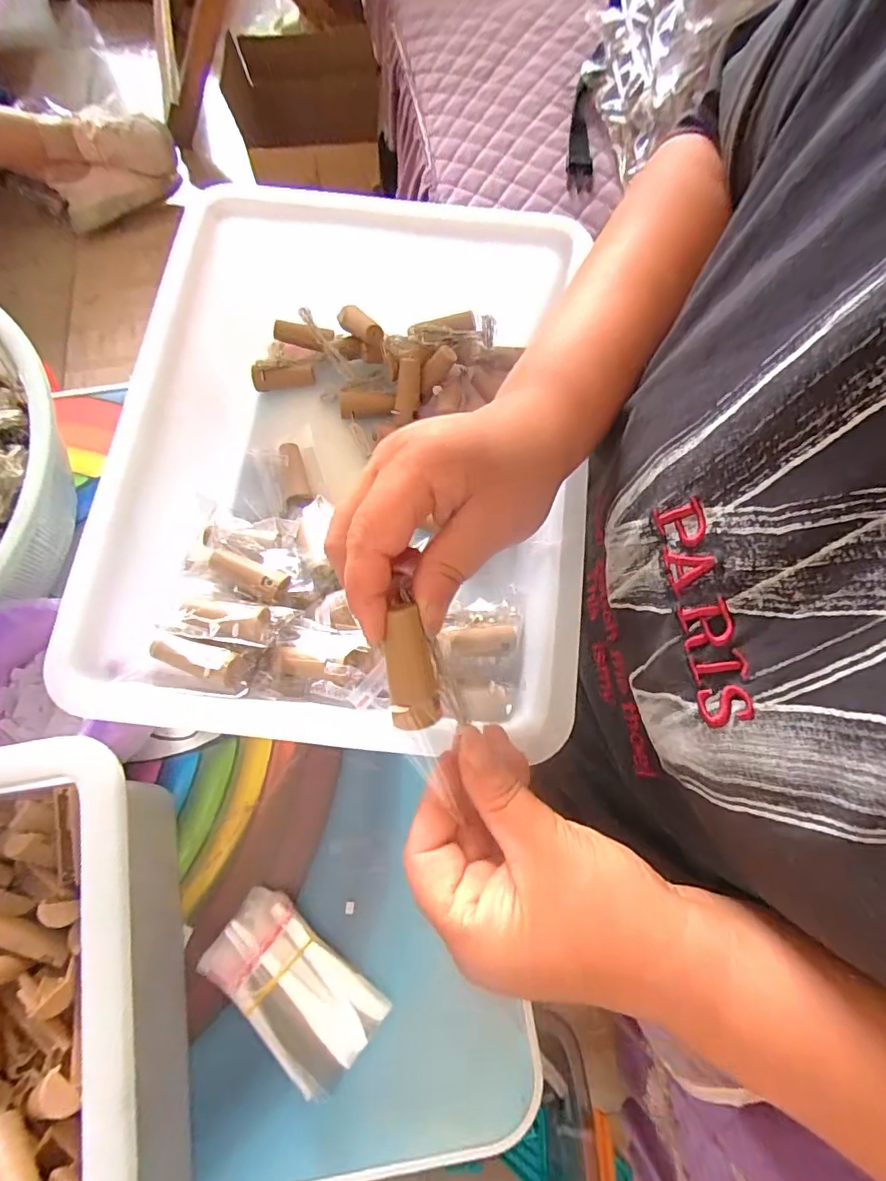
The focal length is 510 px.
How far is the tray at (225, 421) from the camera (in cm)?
36.3
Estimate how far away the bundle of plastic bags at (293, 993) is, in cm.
32.6
